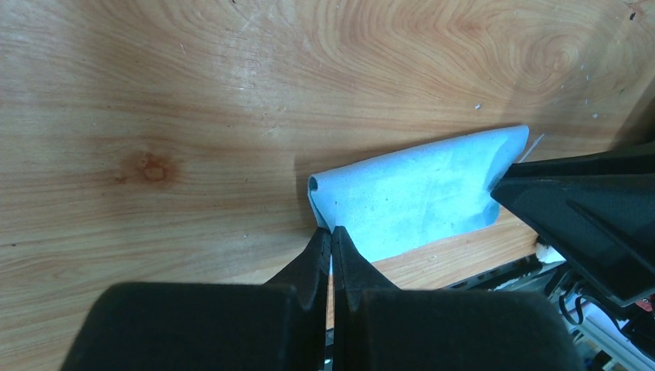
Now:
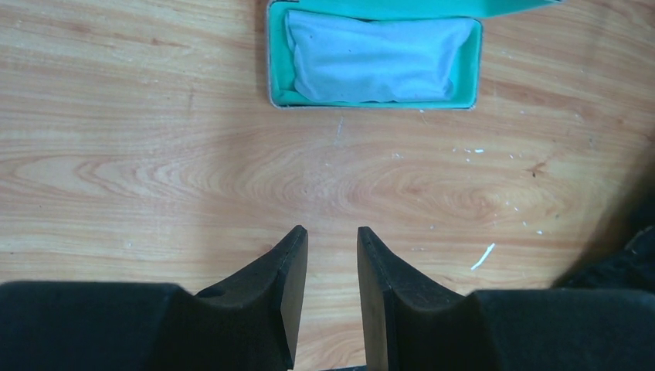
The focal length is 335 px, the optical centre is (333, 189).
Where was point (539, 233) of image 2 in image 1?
[594, 116]
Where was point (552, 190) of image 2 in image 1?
[637, 48]
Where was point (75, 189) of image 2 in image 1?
out of view
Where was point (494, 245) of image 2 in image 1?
[543, 136]
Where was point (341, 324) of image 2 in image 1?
hidden
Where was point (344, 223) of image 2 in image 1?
[330, 96]
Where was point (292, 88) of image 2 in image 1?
out of view
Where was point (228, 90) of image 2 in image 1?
out of view
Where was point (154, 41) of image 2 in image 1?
out of view
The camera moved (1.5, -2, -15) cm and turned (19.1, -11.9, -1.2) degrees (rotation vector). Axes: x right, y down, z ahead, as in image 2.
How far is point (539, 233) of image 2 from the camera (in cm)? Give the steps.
Match in image 1: (594, 116)
Lens distortion: small
Corrected for the turn = (594, 116) rotated by (-19.1, 11.9, 1.2) degrees = (724, 233)
Disparity in x = 724 - 539 = 185 px
Pixels from centre = 724 - 333 = 391 px
Depth = (focal length × move right - pixels from centre × move ahead) / disparity = (335 × 1.5 - 391 × (-15)) / 185 = (502.5 - (-5865)) / 185 = 6367.5 / 185 = 34.4 cm
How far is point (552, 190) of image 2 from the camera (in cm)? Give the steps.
Match in image 1: (637, 48)
Lens distortion: small
Corrected for the turn = (637, 48) rotated by (-19.1, 11.9, 1.2) degrees = (759, 157)
Disparity in x = 759 - 552 = 207 px
Pixels from centre = 759 - 333 = 426 px
Depth = (focal length × move right - pixels from centre × move ahead) / disparity = (335 × 1.5 - 426 × (-15)) / 207 = (502.5 - (-6390)) / 207 = 6892.5 / 207 = 33.3 cm
